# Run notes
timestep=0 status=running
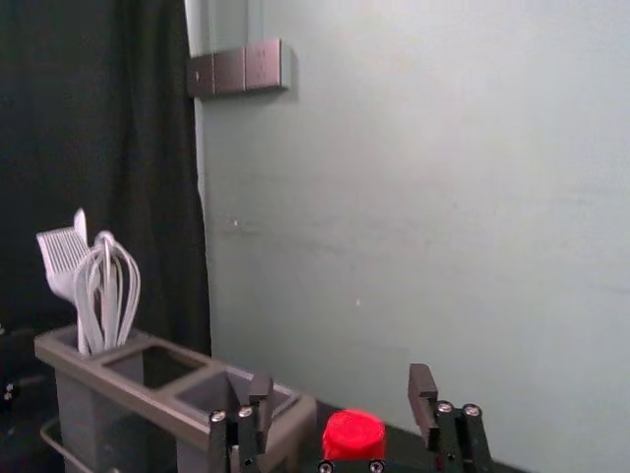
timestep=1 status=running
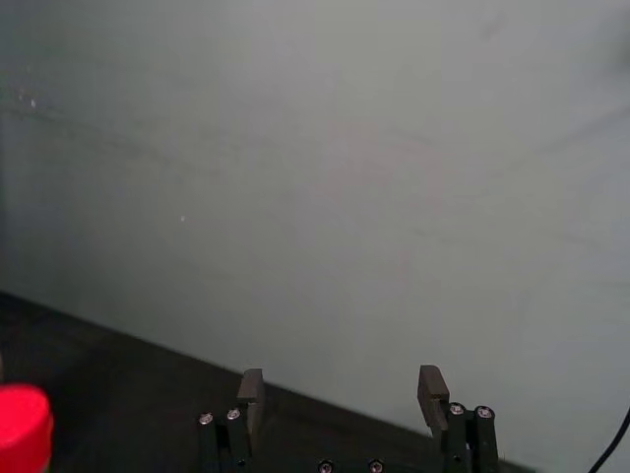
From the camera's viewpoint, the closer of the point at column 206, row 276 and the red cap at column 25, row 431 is the red cap at column 25, row 431.
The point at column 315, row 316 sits 0.730 m from the camera.
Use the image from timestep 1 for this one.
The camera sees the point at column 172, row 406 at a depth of 0.368 m.
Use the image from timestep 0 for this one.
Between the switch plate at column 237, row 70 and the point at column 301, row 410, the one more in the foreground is the point at column 301, row 410.
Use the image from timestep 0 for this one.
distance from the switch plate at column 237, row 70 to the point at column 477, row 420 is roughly 0.834 m
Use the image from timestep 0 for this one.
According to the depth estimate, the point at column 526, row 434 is 0.673 m from the camera.
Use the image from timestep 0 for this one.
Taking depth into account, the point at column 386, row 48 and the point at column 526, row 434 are 0.731 m apart.
